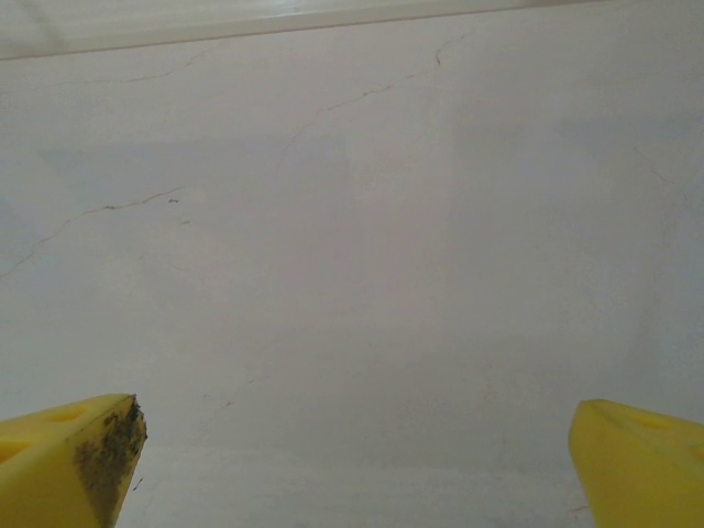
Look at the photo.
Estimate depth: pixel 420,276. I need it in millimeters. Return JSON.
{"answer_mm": 204}

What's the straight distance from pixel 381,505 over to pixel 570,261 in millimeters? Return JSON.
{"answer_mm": 134}

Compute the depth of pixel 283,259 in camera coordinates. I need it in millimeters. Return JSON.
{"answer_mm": 222}

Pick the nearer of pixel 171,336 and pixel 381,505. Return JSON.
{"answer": "pixel 381,505"}

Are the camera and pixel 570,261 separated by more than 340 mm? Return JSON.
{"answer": false}

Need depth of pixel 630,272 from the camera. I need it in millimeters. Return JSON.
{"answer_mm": 190}

